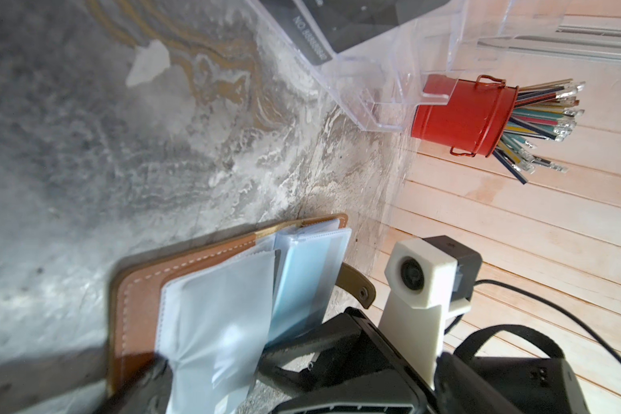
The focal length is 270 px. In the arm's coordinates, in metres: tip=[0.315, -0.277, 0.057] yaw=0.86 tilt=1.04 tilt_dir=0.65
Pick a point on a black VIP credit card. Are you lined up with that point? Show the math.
Black VIP credit card: pixel (360, 1)
Going straight down, the gripper lands at: (214, 316)
Gap right in the image ≈ 0.067 m
Gap up in the image ≈ 0.097 m
Image right, in the arm's axes = (cos(yaw), sin(yaw)) = (cos(0.86), sin(0.86)) = (0.652, 0.758)
Image up, in the arm's axes = (-sin(yaw), cos(yaw)) = (-0.758, 0.652)
Move = gap right * image right + gap up * image up = 0.067 * (0.652, 0.758) + 0.097 * (-0.758, 0.652) = (-0.030, 0.114) m
Target = tip + move = (0.315, -0.277) + (-0.030, 0.114) = (0.285, -0.163) m
Distance to move = sqrt((-0.030)^2 + 0.114^2) = 0.118 m
Lined up (within 0.02 m)? 0.118 >= 0.02, so no
